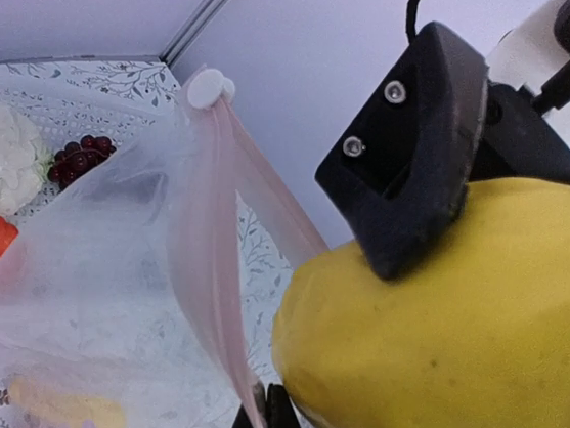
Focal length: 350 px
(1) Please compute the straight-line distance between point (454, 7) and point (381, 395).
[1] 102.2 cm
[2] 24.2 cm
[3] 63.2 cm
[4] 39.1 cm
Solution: [3]
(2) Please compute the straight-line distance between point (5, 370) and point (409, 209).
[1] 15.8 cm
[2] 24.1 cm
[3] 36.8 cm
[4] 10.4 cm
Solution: [3]
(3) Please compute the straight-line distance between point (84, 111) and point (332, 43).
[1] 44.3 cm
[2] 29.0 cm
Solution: [1]
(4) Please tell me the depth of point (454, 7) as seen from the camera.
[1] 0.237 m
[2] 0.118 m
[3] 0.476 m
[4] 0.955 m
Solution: [3]
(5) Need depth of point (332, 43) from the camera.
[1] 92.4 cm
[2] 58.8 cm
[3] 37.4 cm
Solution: [2]
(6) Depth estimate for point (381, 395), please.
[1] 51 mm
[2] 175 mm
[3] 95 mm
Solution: [1]
